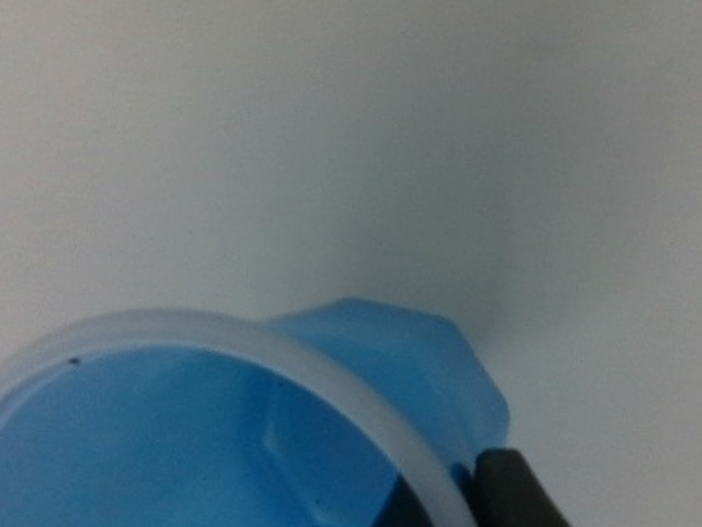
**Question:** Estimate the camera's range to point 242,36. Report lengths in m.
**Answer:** 0.183 m.

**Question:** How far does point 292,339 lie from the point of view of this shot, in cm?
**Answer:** 18.2 cm.

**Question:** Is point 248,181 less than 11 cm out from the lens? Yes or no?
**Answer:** No.

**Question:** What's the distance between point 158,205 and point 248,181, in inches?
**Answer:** 0.8 in.

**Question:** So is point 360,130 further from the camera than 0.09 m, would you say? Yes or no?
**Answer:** Yes.

